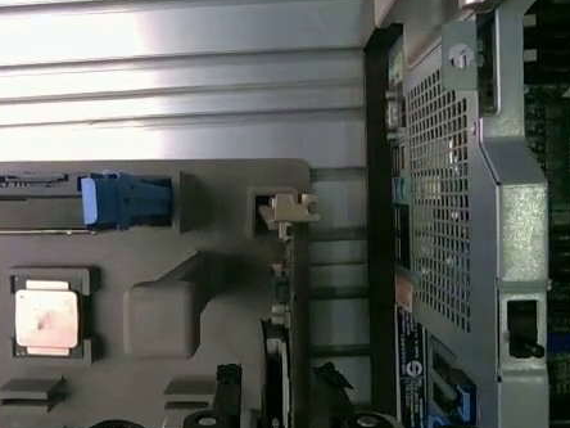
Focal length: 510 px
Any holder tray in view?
yep
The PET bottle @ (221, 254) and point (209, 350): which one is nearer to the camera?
This photo doesn't show any PET bottle.
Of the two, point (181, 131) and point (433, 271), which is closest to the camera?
The nearer one is point (433, 271).
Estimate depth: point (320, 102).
It's roughly 13.3 inches from the lens.
